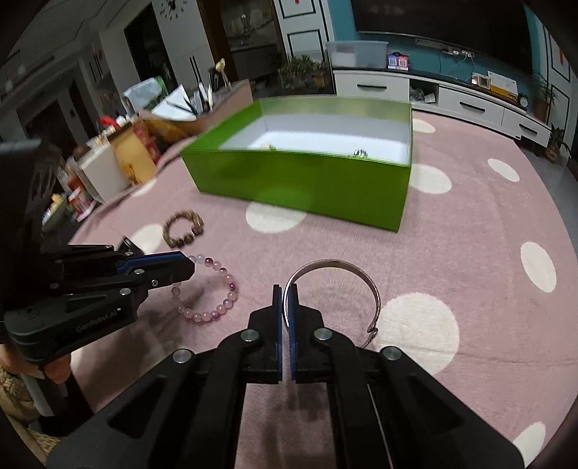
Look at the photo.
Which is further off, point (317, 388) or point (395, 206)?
point (395, 206)
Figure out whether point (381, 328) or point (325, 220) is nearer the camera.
point (381, 328)
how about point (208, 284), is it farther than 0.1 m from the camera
Yes
